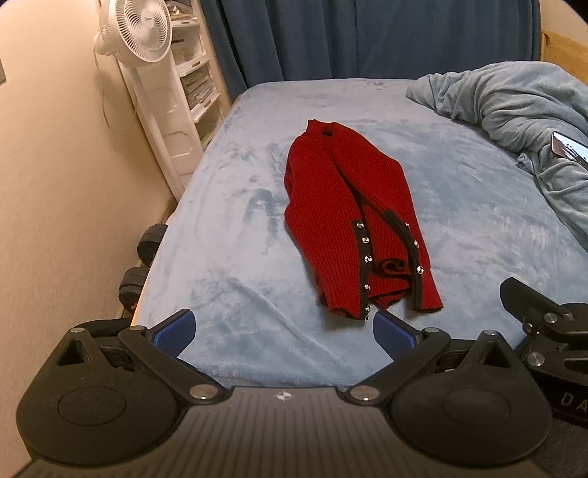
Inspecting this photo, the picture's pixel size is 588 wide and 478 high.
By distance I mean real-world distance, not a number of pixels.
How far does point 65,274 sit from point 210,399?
0.896 metres

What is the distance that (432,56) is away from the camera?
1.091 meters

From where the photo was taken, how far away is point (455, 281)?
39.7 centimetres

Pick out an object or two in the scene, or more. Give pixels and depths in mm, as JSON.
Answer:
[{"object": "blue bed", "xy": [235, 235], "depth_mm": 534}, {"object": "small red knitted cardigan", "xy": [346, 217], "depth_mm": 457}]

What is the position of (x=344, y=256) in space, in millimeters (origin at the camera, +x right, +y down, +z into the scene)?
(85, 18, 402)

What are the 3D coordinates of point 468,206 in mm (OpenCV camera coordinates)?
(405, -85, 513)

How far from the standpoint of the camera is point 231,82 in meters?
1.353

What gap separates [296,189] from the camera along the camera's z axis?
1.784 feet

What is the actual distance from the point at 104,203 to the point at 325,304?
35.56 inches

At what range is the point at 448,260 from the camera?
0.428 metres

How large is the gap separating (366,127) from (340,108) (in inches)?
8.56

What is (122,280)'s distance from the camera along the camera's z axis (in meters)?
0.922

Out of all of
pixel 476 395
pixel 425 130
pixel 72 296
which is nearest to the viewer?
pixel 476 395

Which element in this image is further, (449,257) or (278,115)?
(278,115)

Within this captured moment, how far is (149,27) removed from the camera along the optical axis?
595mm

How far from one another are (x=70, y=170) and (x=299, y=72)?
4.039 feet

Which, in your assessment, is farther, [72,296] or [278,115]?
[278,115]

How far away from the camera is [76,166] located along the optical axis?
0.698m
